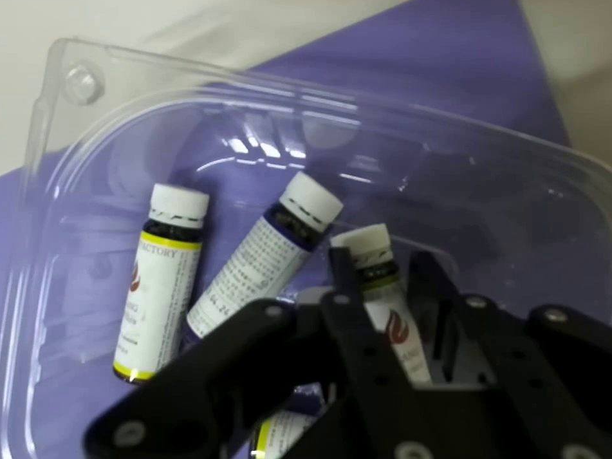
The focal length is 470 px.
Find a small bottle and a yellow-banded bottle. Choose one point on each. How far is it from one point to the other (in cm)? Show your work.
Small bottle: at (399, 331), depth ≈ 17.0 cm
Yellow-banded bottle: at (160, 285), depth ≈ 18.4 cm
Difference across the image ≈ 9.1 cm
Depth difference = 18.4 - 17.0 = 1.4 cm
Distance = √(difference across the image² + depth difference²) = √(9.1² + 1.4²) = 9.2 cm
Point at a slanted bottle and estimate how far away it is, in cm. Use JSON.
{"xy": [257, 271], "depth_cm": 18.0}
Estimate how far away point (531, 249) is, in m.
0.185
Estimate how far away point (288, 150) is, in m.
0.193
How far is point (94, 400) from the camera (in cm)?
21.2
